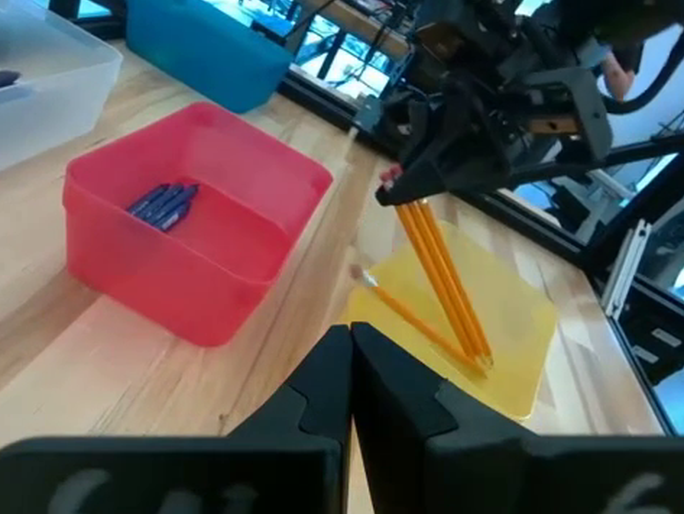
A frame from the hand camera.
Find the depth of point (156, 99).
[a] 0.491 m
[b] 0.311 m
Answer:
[a]
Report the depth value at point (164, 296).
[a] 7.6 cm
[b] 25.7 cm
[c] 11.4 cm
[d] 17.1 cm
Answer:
[b]
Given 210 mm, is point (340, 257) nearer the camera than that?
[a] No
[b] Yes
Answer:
[a]
